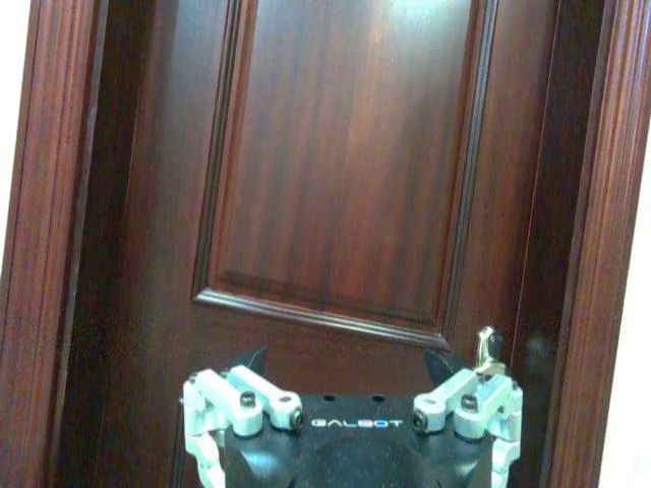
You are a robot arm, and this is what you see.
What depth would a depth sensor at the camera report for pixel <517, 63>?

58.8 cm

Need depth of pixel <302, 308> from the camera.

56.2 cm

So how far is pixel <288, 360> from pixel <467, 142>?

41.8 cm

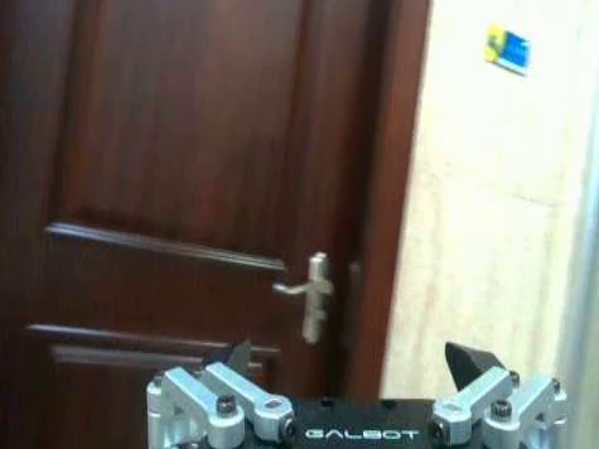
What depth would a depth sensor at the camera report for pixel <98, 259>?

79.9 cm

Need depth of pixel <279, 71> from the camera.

87.3 cm

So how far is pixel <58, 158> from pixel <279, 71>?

43.1 cm

